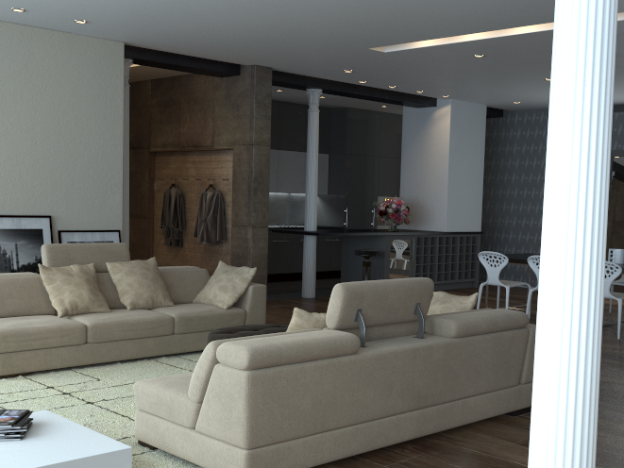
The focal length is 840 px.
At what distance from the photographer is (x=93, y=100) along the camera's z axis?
8.93 meters

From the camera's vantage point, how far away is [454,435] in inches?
196

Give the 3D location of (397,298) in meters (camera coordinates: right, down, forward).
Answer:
(0.50, 0.37, 4.80)

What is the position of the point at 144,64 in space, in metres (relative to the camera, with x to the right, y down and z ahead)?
(-1.95, -1.98, 9.99)

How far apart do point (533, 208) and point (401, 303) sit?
970cm

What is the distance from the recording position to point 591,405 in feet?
7.20

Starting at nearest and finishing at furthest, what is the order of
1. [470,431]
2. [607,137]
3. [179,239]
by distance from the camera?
[607,137] → [470,431] → [179,239]

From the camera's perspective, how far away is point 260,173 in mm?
10470

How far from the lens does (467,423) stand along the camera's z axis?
5051 mm

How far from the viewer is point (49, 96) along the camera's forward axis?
860cm

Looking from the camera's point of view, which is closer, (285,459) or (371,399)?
(285,459)

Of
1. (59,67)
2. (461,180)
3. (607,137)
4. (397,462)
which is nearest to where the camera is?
(607,137)

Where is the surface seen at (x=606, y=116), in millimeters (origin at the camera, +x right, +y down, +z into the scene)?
(770, -307, 2169)

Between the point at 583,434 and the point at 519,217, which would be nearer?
the point at 583,434

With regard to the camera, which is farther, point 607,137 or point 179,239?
point 179,239

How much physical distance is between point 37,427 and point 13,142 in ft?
15.5

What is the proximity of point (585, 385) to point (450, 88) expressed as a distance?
32.6 ft

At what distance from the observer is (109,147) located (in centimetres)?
907

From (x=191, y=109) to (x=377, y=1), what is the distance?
5015 mm

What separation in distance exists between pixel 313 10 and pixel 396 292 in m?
3.37

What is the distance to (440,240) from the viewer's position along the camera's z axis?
13.2 metres

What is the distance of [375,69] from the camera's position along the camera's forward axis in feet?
33.9

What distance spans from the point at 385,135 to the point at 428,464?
1135 centimetres
